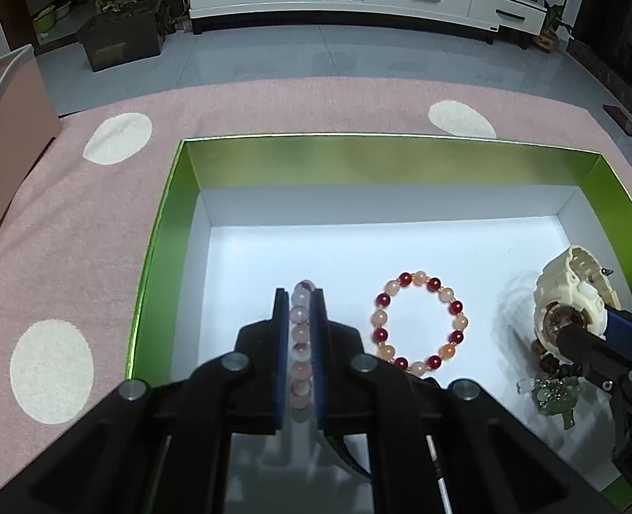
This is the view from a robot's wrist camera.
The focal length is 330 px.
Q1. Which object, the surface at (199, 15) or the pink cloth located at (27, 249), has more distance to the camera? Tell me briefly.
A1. The farther one is the surface at (199, 15).

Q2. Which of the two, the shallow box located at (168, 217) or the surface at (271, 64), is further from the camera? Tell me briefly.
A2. Farther: the surface at (271, 64)

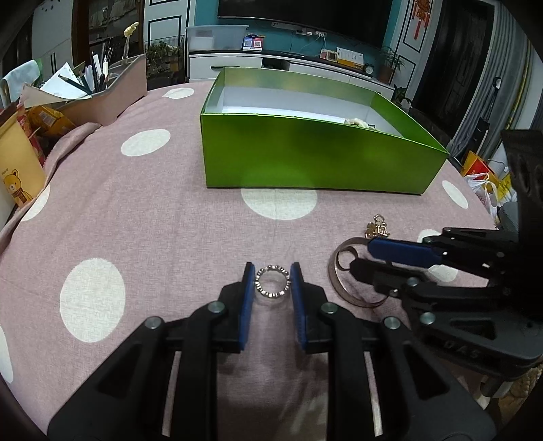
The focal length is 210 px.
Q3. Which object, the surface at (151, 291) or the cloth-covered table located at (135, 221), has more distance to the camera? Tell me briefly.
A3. The farther one is the cloth-covered table located at (135, 221).

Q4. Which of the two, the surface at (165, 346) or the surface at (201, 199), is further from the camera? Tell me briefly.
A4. Farther: the surface at (201, 199)

